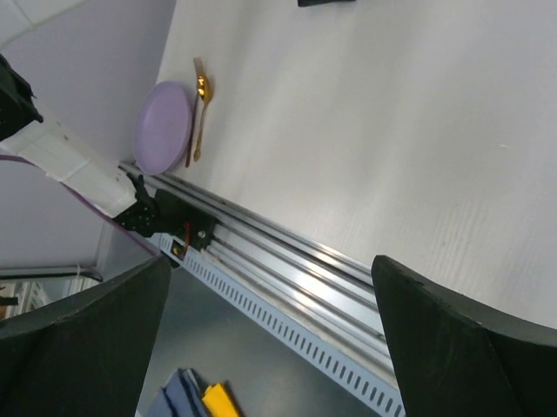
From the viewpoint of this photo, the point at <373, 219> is 42.7 centimeters away.
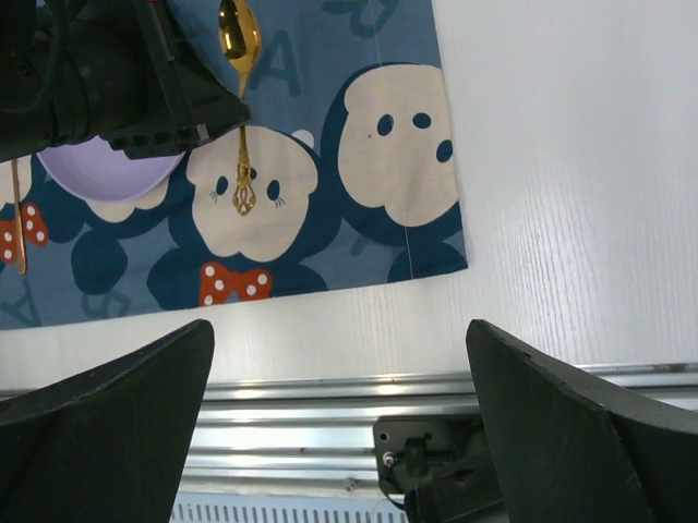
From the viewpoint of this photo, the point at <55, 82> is 19.2 centimeters away.
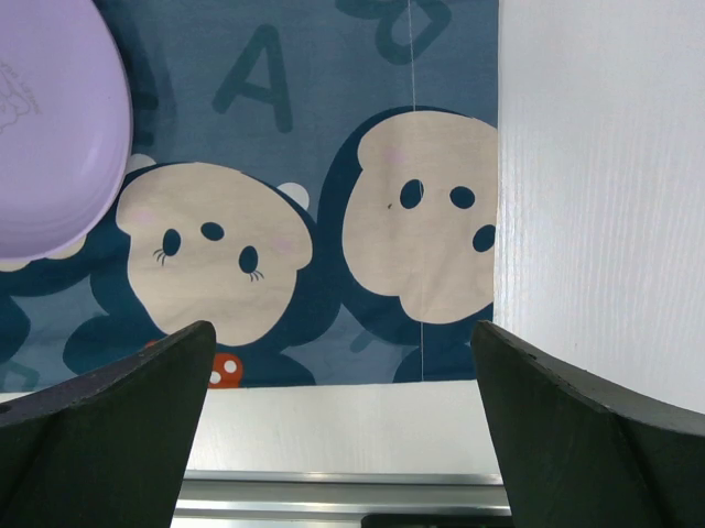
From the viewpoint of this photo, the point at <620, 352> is 30.0 centimeters away.
